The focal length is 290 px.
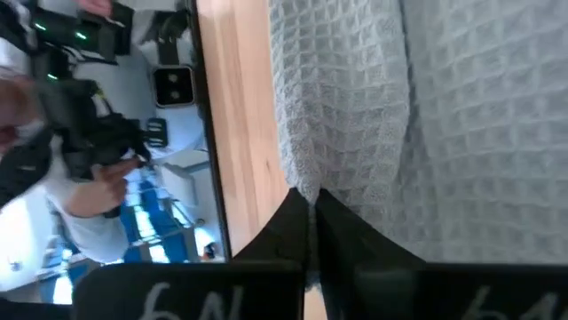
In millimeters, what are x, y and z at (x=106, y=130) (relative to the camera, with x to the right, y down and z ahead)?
(-207, -36, 334)

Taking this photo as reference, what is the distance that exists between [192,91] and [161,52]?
55mm

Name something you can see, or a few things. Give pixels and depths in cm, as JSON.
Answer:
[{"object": "table", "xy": [245, 116], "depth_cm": 27.7}]

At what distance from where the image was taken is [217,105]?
0.336 meters

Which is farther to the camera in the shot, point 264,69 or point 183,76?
point 183,76

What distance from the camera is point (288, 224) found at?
7.6 cm

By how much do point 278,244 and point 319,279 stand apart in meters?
0.033

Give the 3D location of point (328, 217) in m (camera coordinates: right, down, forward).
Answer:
(0.013, 0.016, 0.082)

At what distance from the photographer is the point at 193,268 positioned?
0.034 metres

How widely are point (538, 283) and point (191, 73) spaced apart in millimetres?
356

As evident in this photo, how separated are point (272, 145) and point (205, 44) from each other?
171mm

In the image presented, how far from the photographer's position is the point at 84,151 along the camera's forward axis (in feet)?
1.059

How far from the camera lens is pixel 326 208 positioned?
88 mm

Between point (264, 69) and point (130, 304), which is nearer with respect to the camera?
point (130, 304)

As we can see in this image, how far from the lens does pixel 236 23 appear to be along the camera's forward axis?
0.823 ft

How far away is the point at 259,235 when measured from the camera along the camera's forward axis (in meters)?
0.070

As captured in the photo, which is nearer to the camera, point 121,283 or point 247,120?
point 121,283

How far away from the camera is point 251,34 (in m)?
0.233
